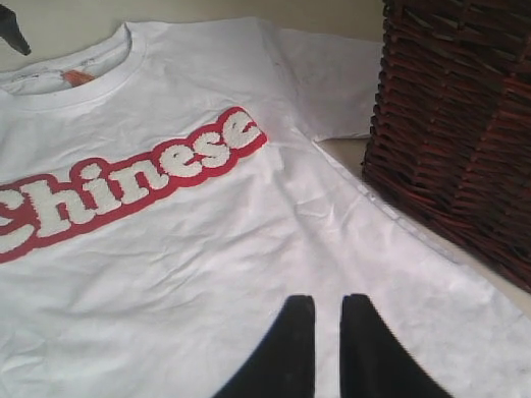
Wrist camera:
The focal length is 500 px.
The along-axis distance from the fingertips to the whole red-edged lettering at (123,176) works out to 38.1 cm.
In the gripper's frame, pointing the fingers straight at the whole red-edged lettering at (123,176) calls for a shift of 19.8 cm to the left and 8.8 cm down.
